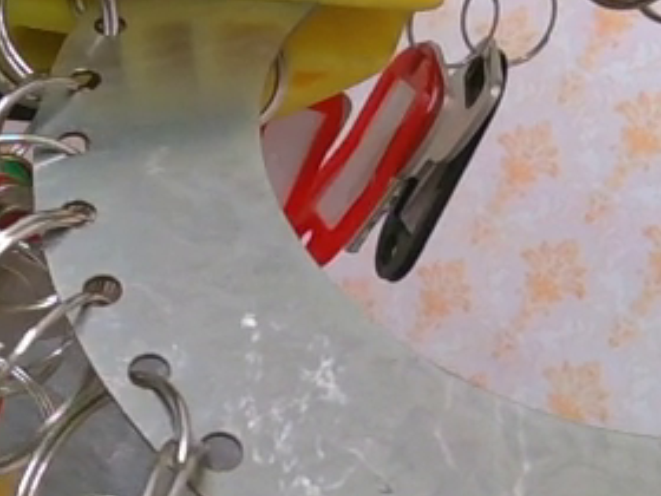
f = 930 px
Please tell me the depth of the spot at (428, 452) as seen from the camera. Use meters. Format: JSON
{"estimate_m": 0.087}

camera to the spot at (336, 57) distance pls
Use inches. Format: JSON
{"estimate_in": 5.5}

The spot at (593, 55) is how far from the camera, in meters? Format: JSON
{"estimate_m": 0.712}

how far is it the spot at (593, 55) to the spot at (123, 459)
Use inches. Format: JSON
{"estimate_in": 17.8}

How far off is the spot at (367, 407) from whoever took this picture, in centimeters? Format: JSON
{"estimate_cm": 9.0}

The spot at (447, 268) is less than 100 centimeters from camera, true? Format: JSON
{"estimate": true}

